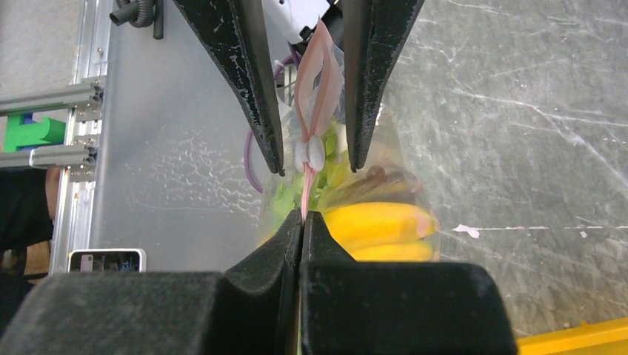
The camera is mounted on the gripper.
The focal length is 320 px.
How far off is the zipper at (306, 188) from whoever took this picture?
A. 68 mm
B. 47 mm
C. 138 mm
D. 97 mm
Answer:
C.
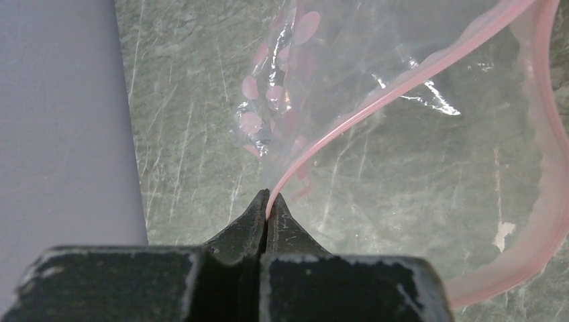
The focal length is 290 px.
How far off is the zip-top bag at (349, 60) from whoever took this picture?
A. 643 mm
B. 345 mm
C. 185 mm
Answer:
B.
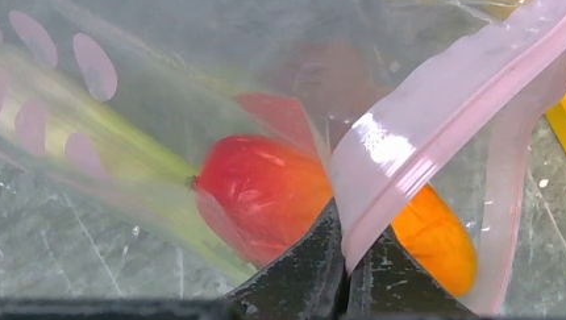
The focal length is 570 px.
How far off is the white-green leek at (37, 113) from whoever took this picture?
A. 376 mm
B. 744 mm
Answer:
A.
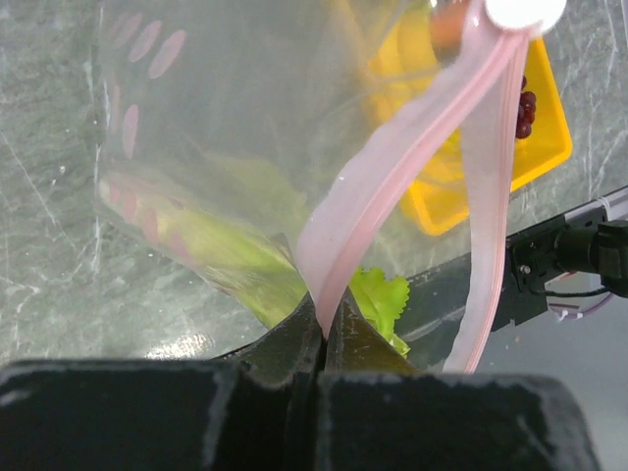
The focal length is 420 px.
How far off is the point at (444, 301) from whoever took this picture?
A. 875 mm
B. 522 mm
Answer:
B.
